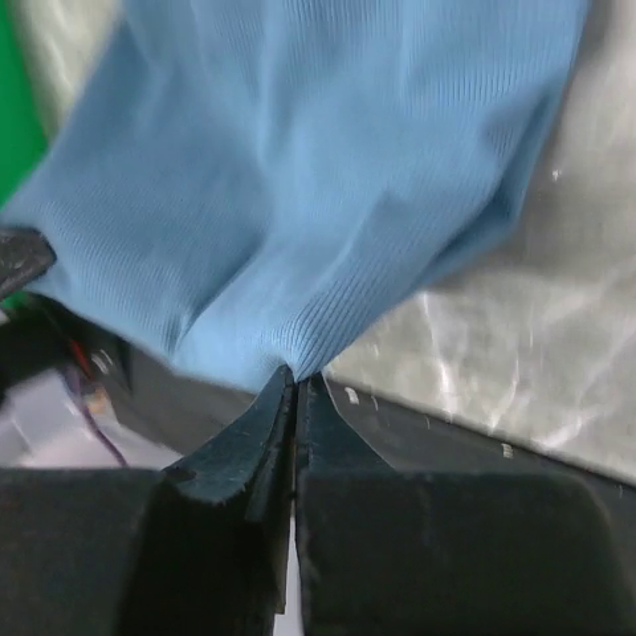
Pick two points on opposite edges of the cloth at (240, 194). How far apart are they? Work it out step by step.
Actual size ≈ 18.6 cm
Edges: (16, 194), (524, 194)
Apparent size = 524 - 16 = 508 px
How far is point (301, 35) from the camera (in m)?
0.182
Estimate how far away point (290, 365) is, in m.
0.140
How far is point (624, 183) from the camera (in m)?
0.154
